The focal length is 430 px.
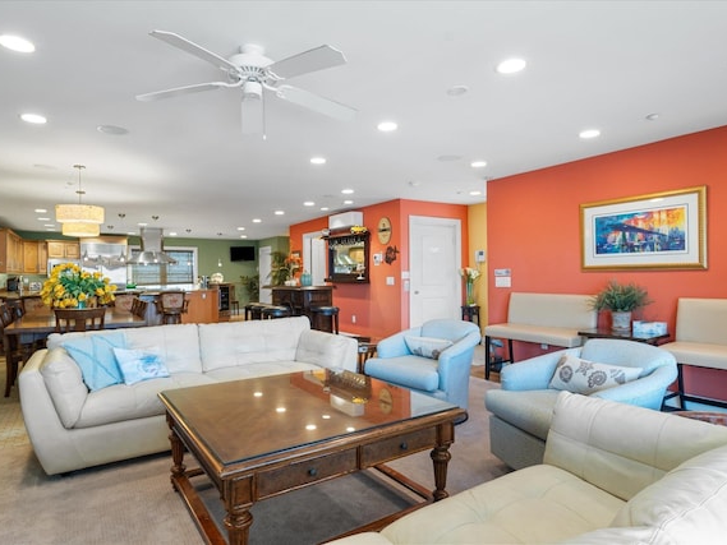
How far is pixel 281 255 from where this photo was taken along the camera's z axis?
1056cm

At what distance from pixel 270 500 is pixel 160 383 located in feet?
4.09

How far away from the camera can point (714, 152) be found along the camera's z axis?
381cm

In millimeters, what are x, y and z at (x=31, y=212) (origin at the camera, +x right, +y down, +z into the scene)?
(-6243, -1129, 7907)

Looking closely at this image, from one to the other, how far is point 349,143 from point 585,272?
2.89 meters

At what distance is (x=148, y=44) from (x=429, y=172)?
361 cm

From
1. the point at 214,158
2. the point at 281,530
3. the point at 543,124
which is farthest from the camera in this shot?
the point at 214,158

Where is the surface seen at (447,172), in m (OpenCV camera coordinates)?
(1.02, -1.21, 5.27)

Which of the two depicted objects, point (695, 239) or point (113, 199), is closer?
point (695, 239)

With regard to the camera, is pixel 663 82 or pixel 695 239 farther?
pixel 695 239

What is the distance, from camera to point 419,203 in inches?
282

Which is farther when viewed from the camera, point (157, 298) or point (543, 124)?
point (157, 298)

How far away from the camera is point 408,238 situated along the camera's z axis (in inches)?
276

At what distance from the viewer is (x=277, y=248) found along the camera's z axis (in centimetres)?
1320

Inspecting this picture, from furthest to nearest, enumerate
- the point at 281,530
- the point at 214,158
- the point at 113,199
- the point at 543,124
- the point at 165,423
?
the point at 113,199, the point at 214,158, the point at 543,124, the point at 165,423, the point at 281,530

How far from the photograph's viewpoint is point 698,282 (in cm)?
394

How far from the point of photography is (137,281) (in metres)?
12.7

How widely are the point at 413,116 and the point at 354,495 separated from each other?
2689mm

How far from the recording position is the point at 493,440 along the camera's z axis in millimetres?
2707

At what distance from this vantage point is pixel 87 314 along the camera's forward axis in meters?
4.16

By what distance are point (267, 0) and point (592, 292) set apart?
4234 millimetres

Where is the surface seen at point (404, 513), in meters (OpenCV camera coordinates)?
(0.20, 1.17, 2.10)

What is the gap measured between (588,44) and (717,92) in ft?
4.64
